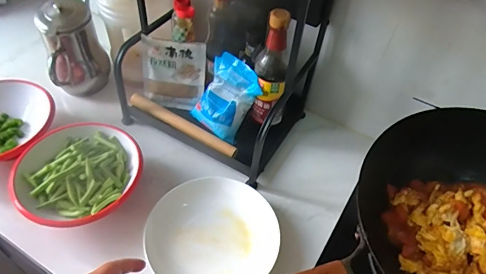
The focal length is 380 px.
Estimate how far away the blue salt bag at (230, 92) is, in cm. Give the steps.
Endpoints: (246, 64), (209, 130)
Real size ≈ 14.1 cm
Size in the image = √((246 - 209)² + (130 - 64)²) = 76 px
Depth = focal length × real size / size in the image = 380 × 14.1 / 76 = 70.5 cm
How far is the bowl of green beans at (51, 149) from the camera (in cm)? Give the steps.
Endpoints: (8, 176), (141, 176)
Real size ≈ 21.9 cm
Size in the image = 141 - 8 = 133 px
Depth = focal length × real size / size in the image = 380 × 21.9 / 133 = 62.6 cm
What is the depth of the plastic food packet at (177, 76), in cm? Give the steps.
Endpoints: (173, 41), (173, 108)
Real size ≈ 12.8 cm
Size in the image = 108 - 41 = 67 px
Depth = focal length × real size / size in the image = 380 × 12.8 / 67 = 72.6 cm
